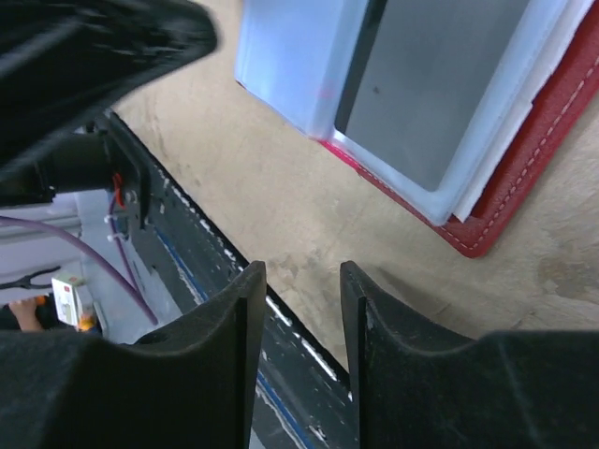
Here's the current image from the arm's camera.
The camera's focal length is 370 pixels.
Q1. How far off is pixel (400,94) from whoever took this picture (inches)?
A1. Approximately 4.8 inches.

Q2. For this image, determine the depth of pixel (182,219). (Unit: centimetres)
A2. Approximately 31.1 centimetres.

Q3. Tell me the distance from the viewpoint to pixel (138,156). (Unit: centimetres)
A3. Approximately 36.4 centimetres.

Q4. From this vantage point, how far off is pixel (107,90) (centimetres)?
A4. Approximately 10.4 centimetres.

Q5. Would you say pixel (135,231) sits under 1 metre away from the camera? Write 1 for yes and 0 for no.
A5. 1

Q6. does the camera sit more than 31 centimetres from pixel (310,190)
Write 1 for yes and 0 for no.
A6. 0

